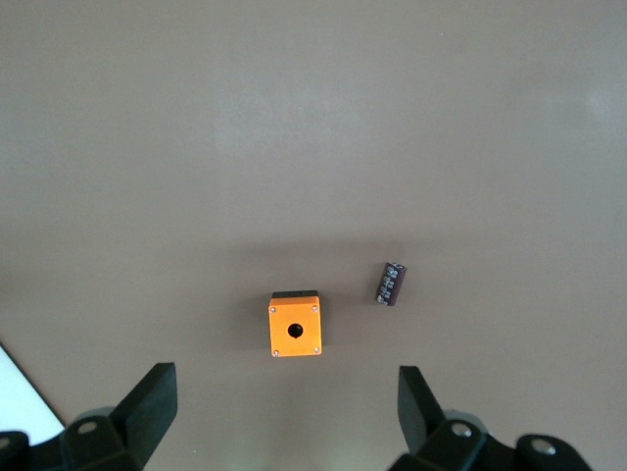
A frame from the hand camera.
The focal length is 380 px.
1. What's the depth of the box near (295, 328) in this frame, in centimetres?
about 55.3 cm
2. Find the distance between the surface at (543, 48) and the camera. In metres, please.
about 0.543 m
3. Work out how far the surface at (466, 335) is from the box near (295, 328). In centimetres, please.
about 28.6 cm
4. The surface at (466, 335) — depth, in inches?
about 24.4 in
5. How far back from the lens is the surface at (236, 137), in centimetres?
about 55.2 cm
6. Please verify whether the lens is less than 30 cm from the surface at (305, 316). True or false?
false
